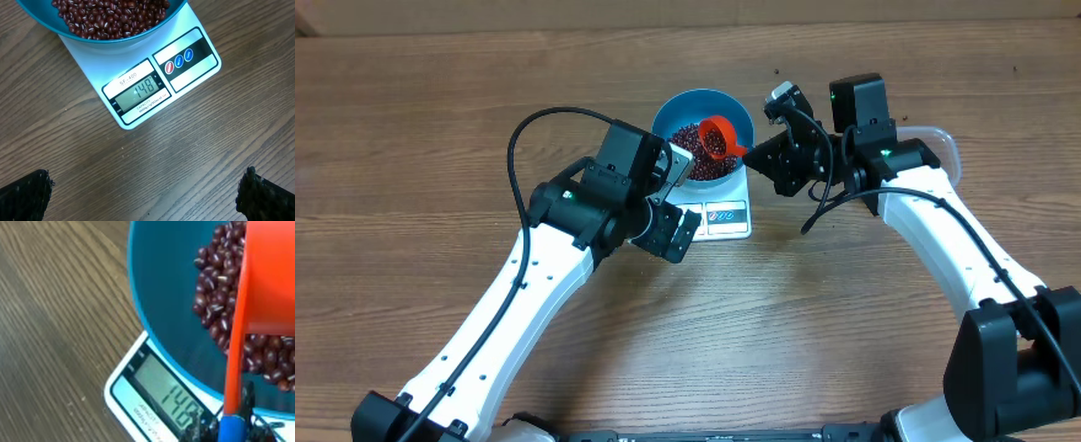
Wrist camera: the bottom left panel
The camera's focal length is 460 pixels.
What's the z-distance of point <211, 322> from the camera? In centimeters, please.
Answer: 22.3 cm
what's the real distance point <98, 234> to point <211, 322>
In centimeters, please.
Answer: 17.9 cm
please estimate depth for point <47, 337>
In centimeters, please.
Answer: 36.6 cm
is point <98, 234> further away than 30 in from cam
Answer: No
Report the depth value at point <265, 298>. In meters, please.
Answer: 0.128 m
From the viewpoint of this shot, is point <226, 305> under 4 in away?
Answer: No
